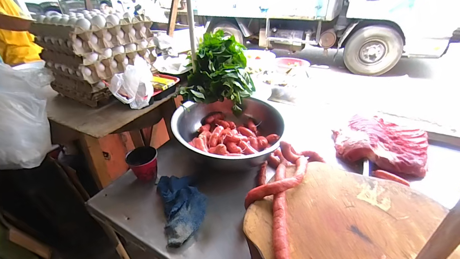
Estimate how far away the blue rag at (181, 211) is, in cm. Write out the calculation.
Edge pixels: (165, 175), (179, 247)
True span ≈ 19.6 cm
Span in pixels = √((179 - 165)² + (247 - 175)²) = 73 px
Focal length ≈ 220 px
Distance = focal length · true span / span in pixels = 220 · 19.6 / 73 = 59.1 cm
